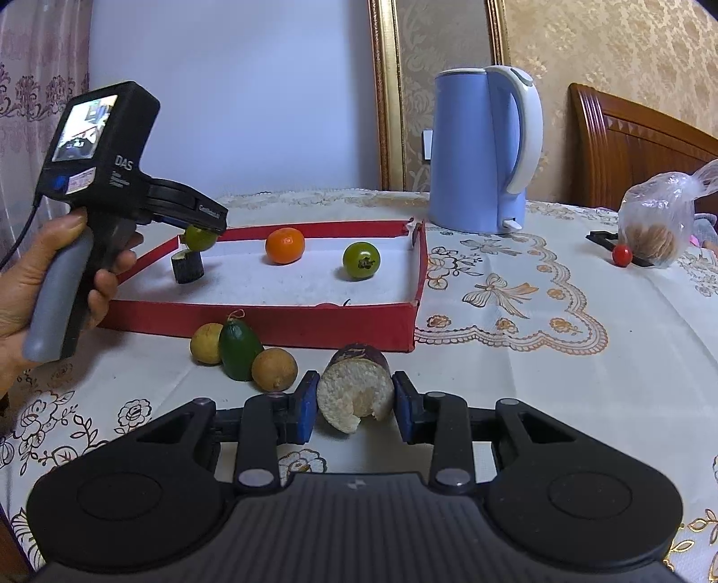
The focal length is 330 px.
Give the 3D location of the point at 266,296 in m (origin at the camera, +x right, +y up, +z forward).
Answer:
(-0.081, 0.003, 0.300)

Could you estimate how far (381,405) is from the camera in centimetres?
12.6

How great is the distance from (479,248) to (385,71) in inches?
28.79

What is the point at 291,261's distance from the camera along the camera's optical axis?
1.189ft

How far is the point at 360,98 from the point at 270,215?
621 mm

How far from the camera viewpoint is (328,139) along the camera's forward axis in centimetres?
100.8

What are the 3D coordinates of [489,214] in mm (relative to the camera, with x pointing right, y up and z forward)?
(180, 115, 416)

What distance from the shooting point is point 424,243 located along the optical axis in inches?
11.92

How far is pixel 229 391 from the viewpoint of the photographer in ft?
0.62

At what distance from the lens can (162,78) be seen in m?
0.92

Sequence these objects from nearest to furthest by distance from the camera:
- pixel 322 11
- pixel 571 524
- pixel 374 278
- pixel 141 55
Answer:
1. pixel 571 524
2. pixel 374 278
3. pixel 322 11
4. pixel 141 55

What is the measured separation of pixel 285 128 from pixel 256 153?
0.436 feet

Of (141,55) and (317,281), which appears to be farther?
(141,55)

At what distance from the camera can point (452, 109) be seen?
383 mm

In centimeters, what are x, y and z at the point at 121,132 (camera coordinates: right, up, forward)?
(-14.3, 10.3, 15.0)

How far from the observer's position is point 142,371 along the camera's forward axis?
208 mm

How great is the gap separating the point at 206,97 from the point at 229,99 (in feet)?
0.33

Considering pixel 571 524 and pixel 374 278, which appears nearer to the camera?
pixel 571 524

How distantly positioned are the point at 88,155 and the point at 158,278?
0.25 metres

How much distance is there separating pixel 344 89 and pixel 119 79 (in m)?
0.98

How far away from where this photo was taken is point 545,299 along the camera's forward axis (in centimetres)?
25.9

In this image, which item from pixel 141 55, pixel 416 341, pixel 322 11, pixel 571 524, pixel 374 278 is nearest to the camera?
pixel 571 524

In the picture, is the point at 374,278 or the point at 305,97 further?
the point at 305,97
